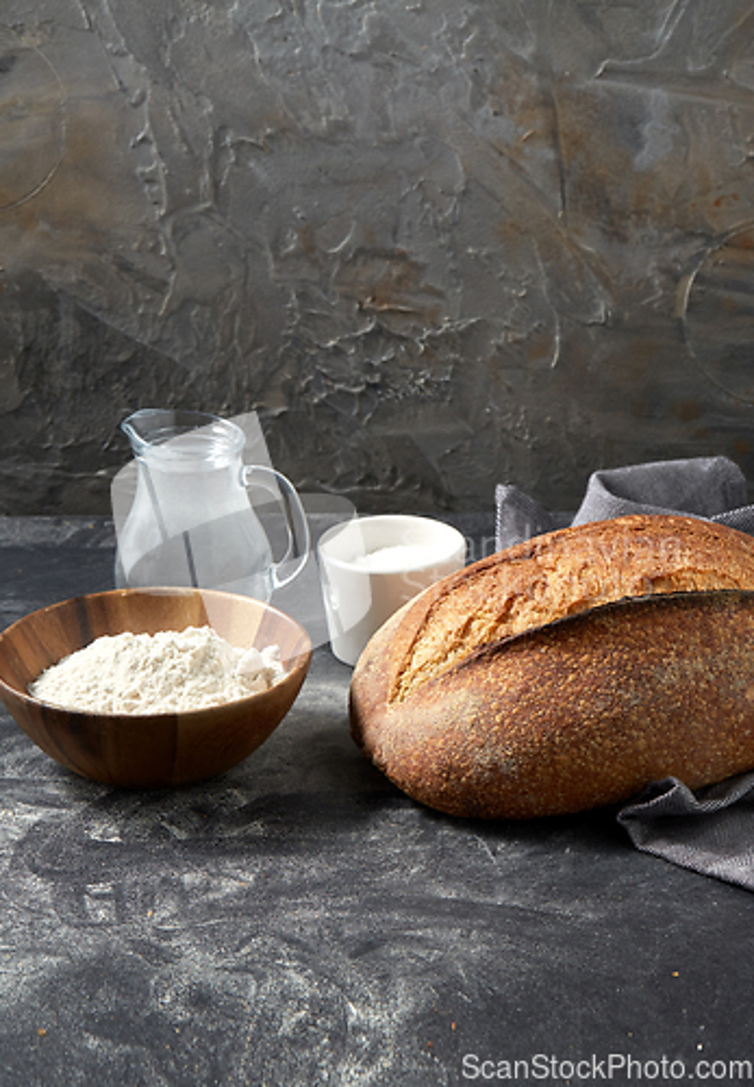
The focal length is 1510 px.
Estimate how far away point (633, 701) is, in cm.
87.8
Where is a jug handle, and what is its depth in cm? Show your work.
Location: (290, 518)
Edge pixels: (268, 468), (298, 572)
Span in the image = √((298 - 268)² + (572 - 468)²) = 108 px
Real span ≈ 7.7 cm
Depth = focal length · real span / span in the image = 1510 · 7.7 / 108 = 107.7 cm
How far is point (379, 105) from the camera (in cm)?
140.7
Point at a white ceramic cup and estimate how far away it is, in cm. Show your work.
Location: (381, 572)
Edge pixels: (327, 618), (442, 522)
Span in the image = √((442 - 327)² + (618 - 522)²) = 150 px
Real span ≈ 10.7 cm
Depth = focal length · real span / span in the image = 1510 · 10.7 / 150 = 107.7 cm
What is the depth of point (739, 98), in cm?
139.7
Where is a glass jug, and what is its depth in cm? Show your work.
Location: (203, 509)
Edge pixels: (129, 416), (270, 594)
Span in the image = √((270 - 129)² + (594 - 416)²) = 227 px
Real span ≈ 15.3 cm
Depth = focal length · real span / span in the image = 1510 · 15.3 / 227 = 101.8 cm
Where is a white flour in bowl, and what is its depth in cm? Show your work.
Location: (157, 672)
Edge pixels: (29, 688), (281, 664)
Span in the image = √((281 - 29)² + (688 - 664)²) = 253 px
Real span ≈ 15.5 cm
Depth = focal length · real span / span in the image = 1510 · 15.5 / 253 = 92.5 cm
